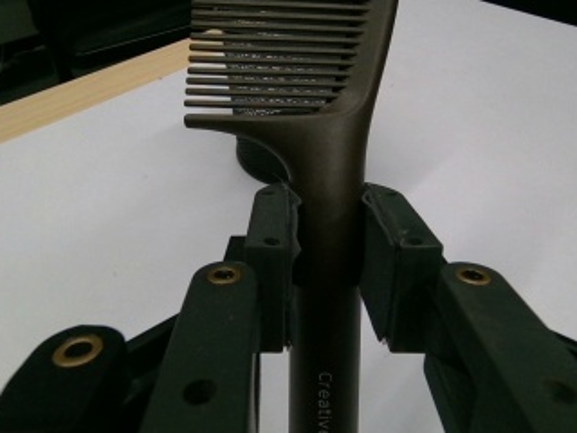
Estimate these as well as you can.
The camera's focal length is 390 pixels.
> What's the camera's distance to the comb near (x=327, y=163)? Round it. Say it as you would aloud.
ten centimetres
> Pixel (x=204, y=320) nearer to the lens than pixel (x=143, y=323)?
yes
> Which is further off, pixel (x=251, y=304) or pixel (x=457, y=163)?
pixel (x=457, y=163)
> Depth estimate for pixel (x=64, y=269), please. Round it. Say it as you would aloud.
twenty-one centimetres
> Let me know the depth of pixel (x=549, y=202). Round it. Say it as you would aloud.
twenty-five centimetres
> How much distance separates the camera from pixel (x=260, y=24)? Round it. Say it as you would aloud.
ten centimetres
